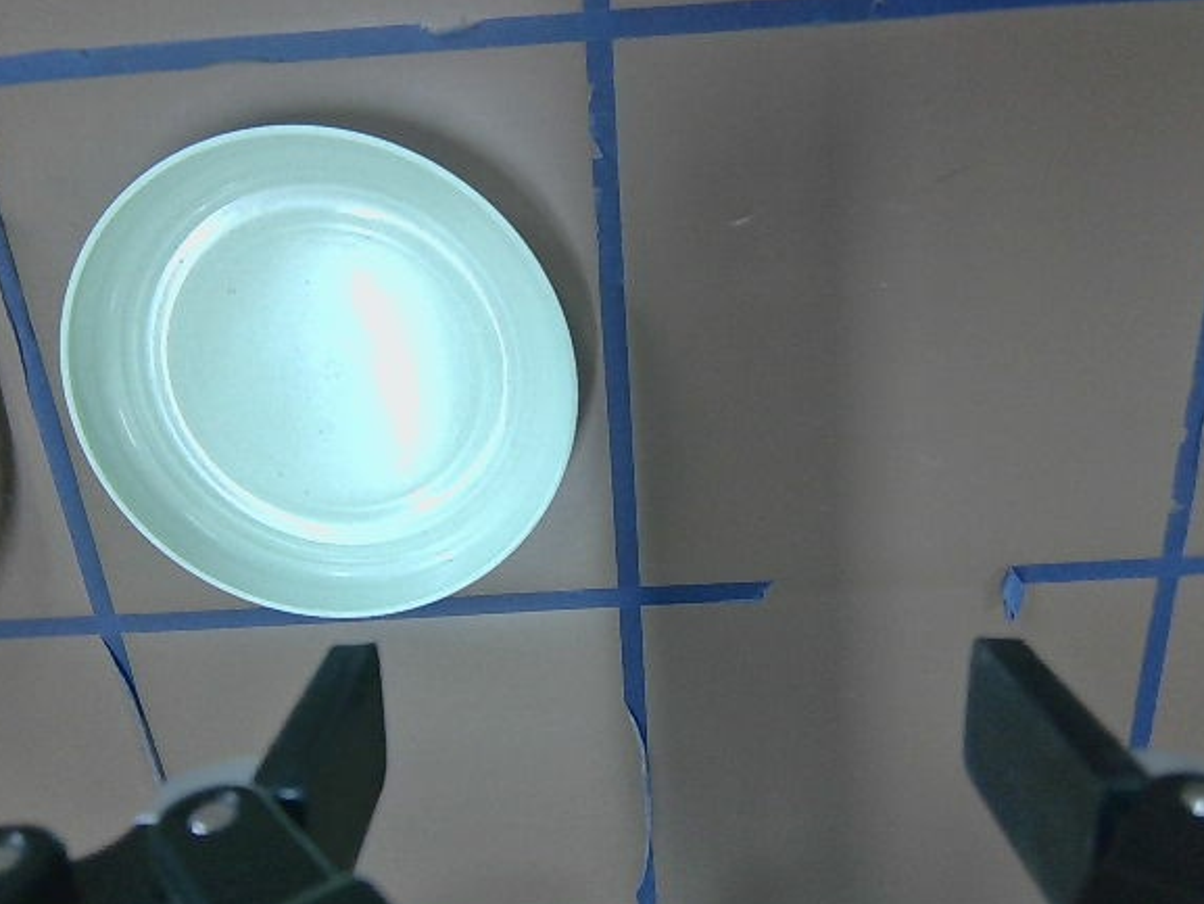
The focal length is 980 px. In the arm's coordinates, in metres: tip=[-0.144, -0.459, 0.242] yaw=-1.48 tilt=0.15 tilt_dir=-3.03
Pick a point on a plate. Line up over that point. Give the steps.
Plate: at (316, 368)
Going straight down, the gripper lands at: (641, 312)
Offset right in the picture ≈ -0.130 m
Offset up in the picture ≈ -0.018 m
Picture right, in the arm's axes = (cos(yaw), sin(yaw)) = (cos(-1.48), sin(-1.48)) = (0.091, -0.996)
Picture up, in the arm's axes = (-sin(yaw), cos(yaw)) = (0.996, 0.091)
Move = offset right × picture right + offset up × picture up = -0.130 × (0.091, -0.996) + (-0.018) × (0.996, 0.091) = (-0.030, 0.128) m
Target = tip + move = (-0.144, -0.459) + (-0.030, 0.128) = (-0.174, -0.331) m
Length of the move = √((-0.030)² + 0.128²) = 0.131 m
Lined up already (within 0.02 m)? 0.131 ≥ 0.02, so no
